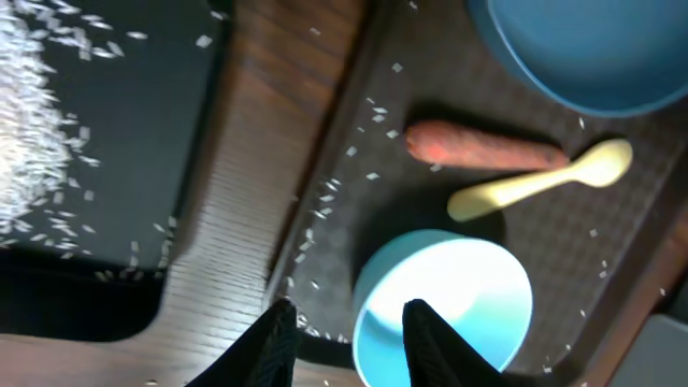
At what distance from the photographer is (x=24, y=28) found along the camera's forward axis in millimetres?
161

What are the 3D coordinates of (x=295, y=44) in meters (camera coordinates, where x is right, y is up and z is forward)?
(-0.029, 0.083, 0.194)

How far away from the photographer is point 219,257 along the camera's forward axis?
21.6 centimetres

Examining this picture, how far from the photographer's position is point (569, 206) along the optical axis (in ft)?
0.887

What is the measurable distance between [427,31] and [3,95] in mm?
222

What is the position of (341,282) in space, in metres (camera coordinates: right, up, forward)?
(-0.004, -0.060, 0.239)

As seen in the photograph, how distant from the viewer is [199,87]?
186 mm

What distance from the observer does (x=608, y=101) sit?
0.677 feet

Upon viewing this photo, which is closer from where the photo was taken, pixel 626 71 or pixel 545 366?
pixel 626 71

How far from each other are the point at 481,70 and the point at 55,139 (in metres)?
0.244

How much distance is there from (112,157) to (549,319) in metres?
0.345

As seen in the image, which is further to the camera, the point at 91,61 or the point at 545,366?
the point at 545,366

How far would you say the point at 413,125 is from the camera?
0.207m

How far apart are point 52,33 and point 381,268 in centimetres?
20.8

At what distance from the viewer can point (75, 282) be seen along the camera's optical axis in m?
0.194

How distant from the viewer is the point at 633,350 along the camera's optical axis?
33.7 cm

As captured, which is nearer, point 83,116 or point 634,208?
point 83,116

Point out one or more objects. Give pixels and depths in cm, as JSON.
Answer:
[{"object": "bowl", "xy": [452, 290], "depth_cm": 25.8}]
